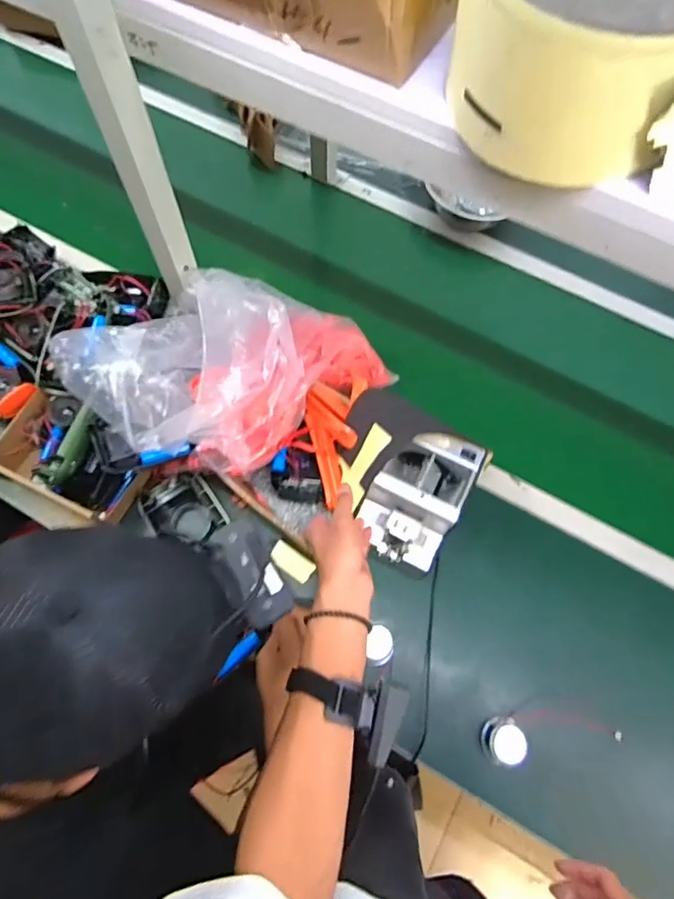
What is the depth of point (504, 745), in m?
0.656
